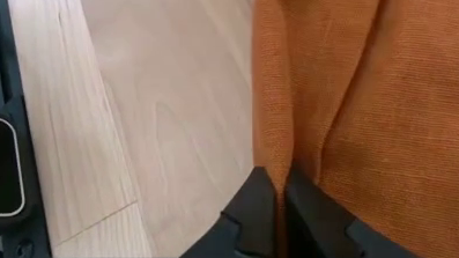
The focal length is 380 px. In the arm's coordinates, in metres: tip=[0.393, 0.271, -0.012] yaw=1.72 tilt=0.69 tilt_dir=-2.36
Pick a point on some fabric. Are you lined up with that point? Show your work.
Fabric: at (434, 13)
Going straight down, the gripper lands at: (282, 181)
Error right in the image ~ 0.044 m
Error up in the image ~ 0.045 m
Image right, in the arm's axes = (cos(yaw), sin(yaw)) = (cos(1.72), sin(1.72)) = (-0.149, 0.989)
Image up, in the arm's axes = (-sin(yaw), cos(yaw)) = (-0.989, -0.149)
Move = error right * image right + error up * image up = 0.044 * (-0.149, 0.989) + 0.045 * (-0.989, -0.149) = (-0.051, 0.037) m
Target = tip + move = (0.393, 0.271) + (-0.051, 0.037) = (0.342, 0.308) m
Distance to move = sqrt((-0.051)**2 + 0.037**2) = 0.063 m
Lined up (within 0.02 m)? 0.063 >= 0.02, so no
